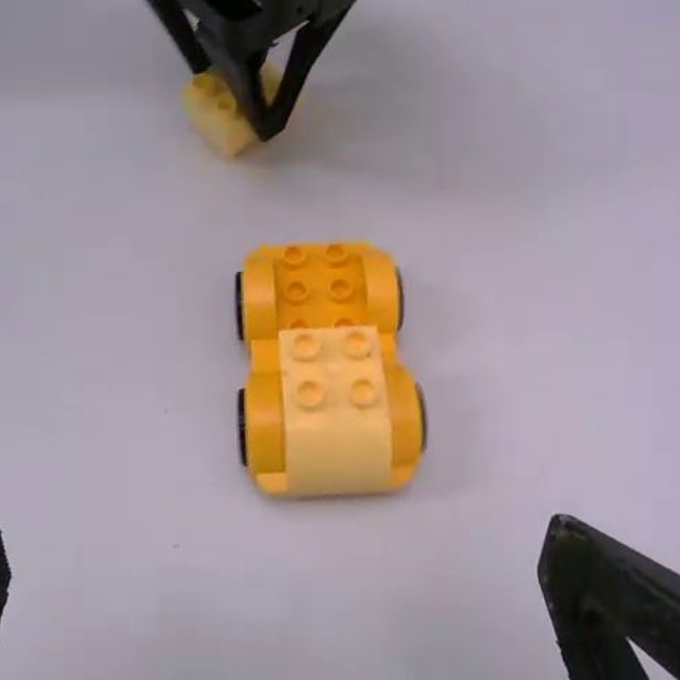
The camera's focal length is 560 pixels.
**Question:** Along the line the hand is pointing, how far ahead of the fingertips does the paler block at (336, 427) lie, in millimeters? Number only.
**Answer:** 67

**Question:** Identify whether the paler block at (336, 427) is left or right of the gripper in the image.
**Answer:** right

